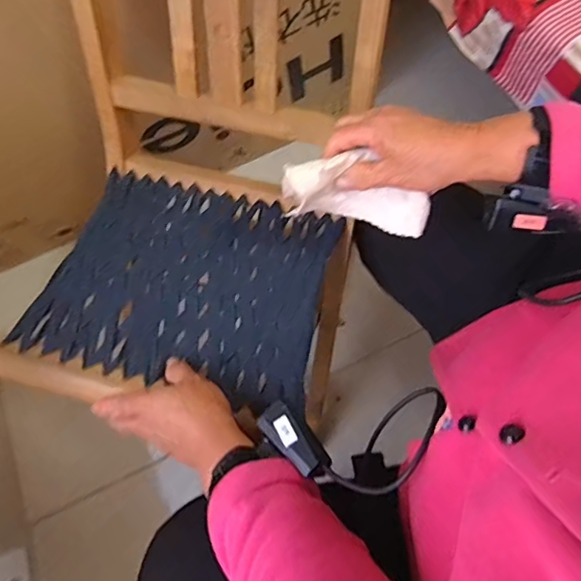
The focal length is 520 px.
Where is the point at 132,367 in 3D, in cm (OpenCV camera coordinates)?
(-16.5, 7.2, 60.3)

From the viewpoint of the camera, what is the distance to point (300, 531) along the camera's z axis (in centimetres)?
42.4

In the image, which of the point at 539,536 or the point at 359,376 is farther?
the point at 359,376

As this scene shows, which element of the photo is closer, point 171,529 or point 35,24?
point 171,529

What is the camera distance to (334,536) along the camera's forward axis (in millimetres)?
431

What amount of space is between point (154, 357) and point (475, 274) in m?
0.38

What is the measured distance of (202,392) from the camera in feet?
1.76

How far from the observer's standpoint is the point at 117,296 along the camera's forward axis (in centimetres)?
63.2

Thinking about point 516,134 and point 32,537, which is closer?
point 516,134

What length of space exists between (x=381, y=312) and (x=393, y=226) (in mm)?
534

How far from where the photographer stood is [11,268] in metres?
1.09

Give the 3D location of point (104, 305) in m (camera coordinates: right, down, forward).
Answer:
(-0.207, 0.008, 0.628)

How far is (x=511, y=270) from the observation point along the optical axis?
60.6 centimetres

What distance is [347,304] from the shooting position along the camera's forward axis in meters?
0.98

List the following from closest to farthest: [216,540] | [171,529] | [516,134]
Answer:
[516,134] → [216,540] → [171,529]

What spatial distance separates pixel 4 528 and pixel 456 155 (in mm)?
931

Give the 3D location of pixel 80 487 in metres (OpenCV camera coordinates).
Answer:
(-0.369, 0.333, 1.066)

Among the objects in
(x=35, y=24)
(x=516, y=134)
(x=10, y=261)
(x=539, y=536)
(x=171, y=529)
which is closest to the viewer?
(x=539, y=536)

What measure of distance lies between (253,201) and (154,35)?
9.25 inches

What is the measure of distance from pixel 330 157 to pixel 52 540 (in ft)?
2.89

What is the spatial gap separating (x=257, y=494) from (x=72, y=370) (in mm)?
274

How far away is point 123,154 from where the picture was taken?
0.66 metres

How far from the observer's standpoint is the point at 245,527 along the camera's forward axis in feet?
1.42
